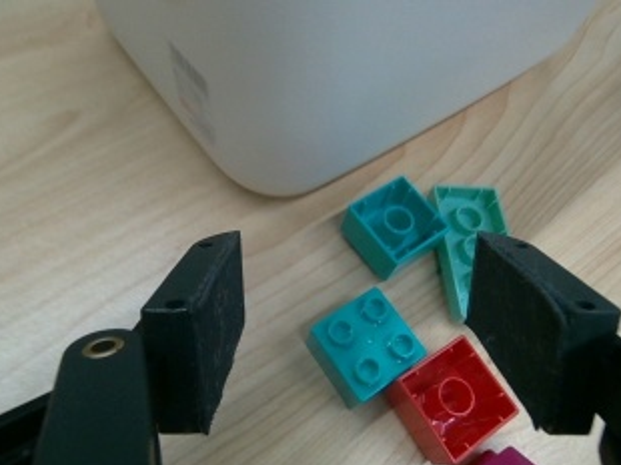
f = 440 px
Is the red brick near (451, 395) located up or down from the green plate near (465, 241), as seen in the picture? down
In which direction, left or right, would the red brick near (451, 395) need to slide to be horizontally centred in this wrist-camera image? left
Against the green plate near (465, 241), is the teal four-stud brick near (365, 347) positioned right or left in this shot? left
